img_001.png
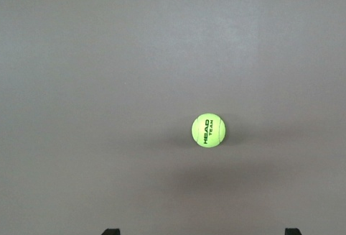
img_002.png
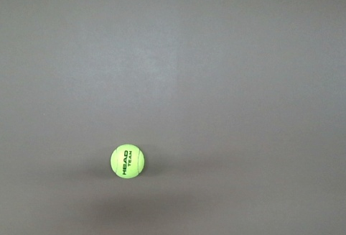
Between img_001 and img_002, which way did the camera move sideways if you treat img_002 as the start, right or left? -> left
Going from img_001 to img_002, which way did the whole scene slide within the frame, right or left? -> left
